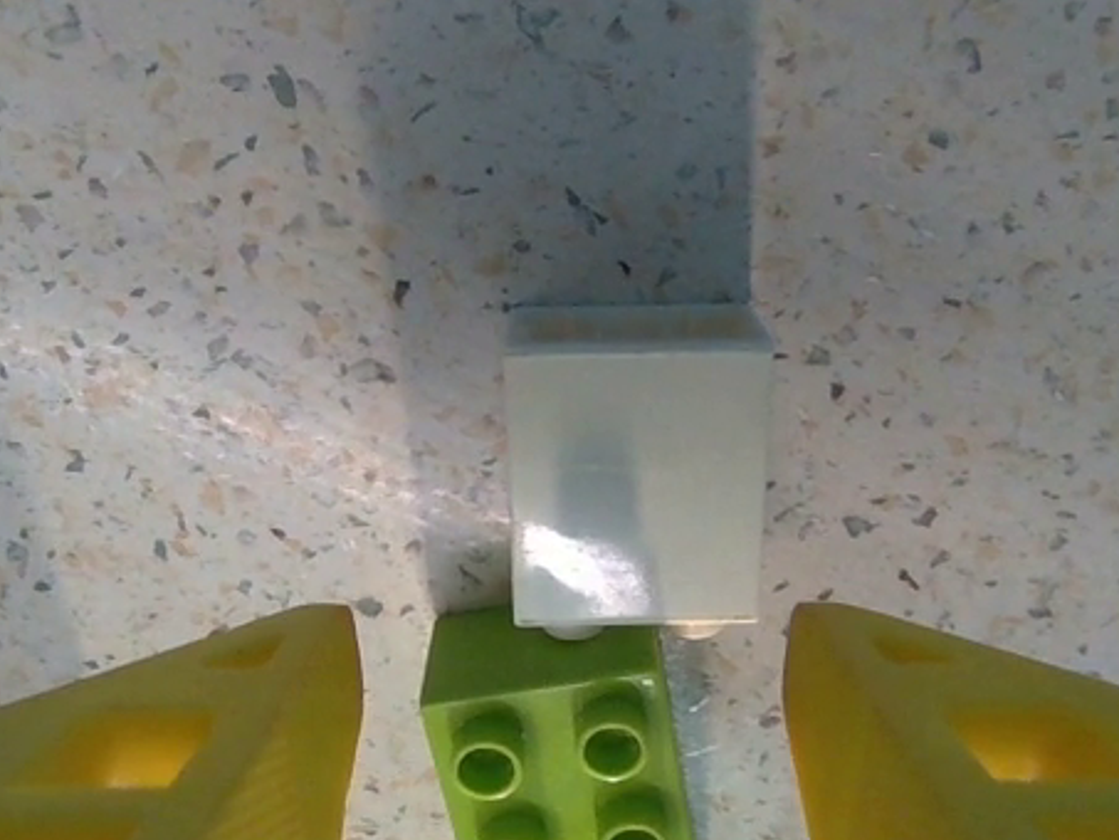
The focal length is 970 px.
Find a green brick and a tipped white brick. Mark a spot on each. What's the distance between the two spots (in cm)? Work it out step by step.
Green brick: pixel (559, 774), depth: about 12.4 cm
Tipped white brick: pixel (643, 495), depth: about 11.8 cm
Gap across the image: about 3.9 cm
Depth gap = 12.4 - 11.8 = 0.6 cm
Straight-line distance = sqrt(gap across the image^2 + depth gap^2) = sqrt(3.9^2 + 0.6^2) = 3.9 cm
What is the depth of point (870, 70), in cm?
11.9
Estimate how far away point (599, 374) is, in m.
0.113
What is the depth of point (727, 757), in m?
0.148
